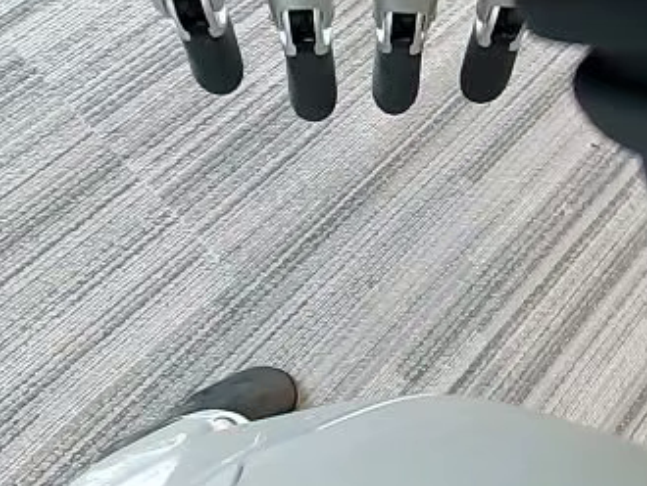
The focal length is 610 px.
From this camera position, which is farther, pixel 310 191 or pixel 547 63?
pixel 547 63

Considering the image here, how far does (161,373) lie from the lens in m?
0.591

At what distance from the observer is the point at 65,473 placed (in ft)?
1.871

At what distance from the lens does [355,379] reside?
59.6 centimetres

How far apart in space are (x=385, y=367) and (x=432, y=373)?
4.8cm

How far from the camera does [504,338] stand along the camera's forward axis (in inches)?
24.18

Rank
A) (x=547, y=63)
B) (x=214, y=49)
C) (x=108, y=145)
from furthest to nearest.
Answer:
(x=547, y=63), (x=108, y=145), (x=214, y=49)

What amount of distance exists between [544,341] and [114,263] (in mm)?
431

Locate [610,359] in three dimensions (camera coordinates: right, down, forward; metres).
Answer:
(0.301, 0.123, 0.612)

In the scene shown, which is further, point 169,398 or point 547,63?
point 547,63

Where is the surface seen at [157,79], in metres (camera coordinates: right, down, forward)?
(-0.167, -0.169, 0.659)

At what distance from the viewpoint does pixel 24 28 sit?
2.178 ft

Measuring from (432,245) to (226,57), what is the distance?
0.461 m

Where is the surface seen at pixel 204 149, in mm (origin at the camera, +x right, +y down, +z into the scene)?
(-118, -95, 644)

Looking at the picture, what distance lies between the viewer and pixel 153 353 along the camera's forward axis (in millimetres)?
595

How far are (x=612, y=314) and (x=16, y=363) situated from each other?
0.579 metres

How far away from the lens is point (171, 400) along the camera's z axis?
586 millimetres

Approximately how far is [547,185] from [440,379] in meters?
0.249

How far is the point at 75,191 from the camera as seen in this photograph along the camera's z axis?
24.73 inches

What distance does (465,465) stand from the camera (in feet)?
0.559

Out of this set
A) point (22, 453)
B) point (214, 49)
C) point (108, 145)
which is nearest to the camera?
point (214, 49)

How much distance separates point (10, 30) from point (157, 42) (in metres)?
0.139
